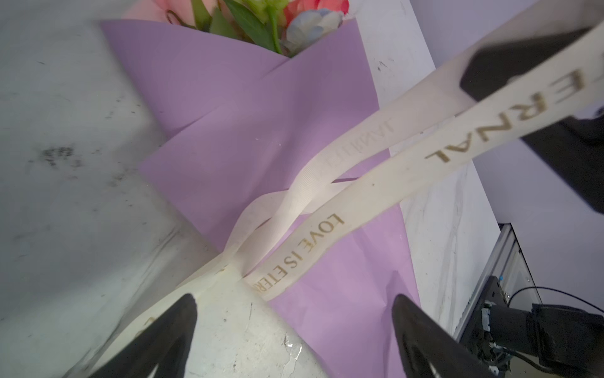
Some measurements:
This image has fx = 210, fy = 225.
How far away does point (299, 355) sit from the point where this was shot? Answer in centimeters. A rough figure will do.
The camera is 21 cm from point (299, 355).
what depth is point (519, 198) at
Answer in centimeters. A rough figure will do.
It's about 55 cm away.
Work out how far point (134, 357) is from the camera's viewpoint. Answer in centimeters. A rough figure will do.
Around 6 cm.
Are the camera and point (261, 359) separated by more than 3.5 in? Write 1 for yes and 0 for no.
1
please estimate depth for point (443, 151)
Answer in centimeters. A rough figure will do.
It's about 8 cm away.
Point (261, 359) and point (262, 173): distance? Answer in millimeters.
About 156 mm apart.
